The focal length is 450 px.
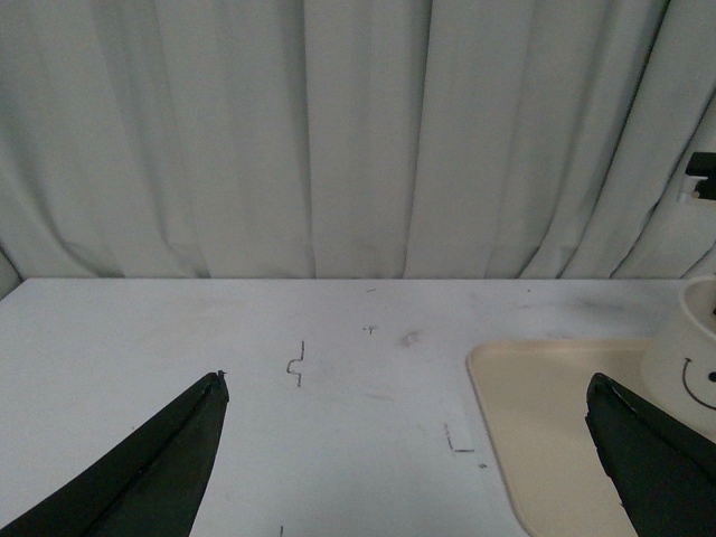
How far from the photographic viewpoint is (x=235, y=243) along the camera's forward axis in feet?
1.813

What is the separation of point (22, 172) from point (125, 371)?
0.264m

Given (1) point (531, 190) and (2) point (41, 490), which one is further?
(1) point (531, 190)

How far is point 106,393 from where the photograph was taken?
43.0 cm

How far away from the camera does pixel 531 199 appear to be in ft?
1.716

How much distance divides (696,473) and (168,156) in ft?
1.701

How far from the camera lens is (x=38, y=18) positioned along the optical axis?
40.4cm

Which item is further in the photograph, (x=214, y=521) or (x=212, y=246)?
(x=212, y=246)

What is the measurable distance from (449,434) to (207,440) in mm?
337

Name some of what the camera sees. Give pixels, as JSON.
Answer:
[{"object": "plate", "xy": [537, 414]}]

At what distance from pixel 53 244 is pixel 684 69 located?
2.407 feet

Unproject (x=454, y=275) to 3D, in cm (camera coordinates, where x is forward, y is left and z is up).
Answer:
(59.3, -12.9, -0.1)

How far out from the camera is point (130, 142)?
47.2 cm

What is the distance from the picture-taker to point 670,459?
0.076 meters

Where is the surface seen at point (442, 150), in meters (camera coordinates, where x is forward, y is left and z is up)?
(0.468, -0.089, 0.131)

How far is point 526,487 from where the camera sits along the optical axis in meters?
0.345

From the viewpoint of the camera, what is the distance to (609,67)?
1.409ft

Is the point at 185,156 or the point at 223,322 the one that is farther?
the point at 223,322
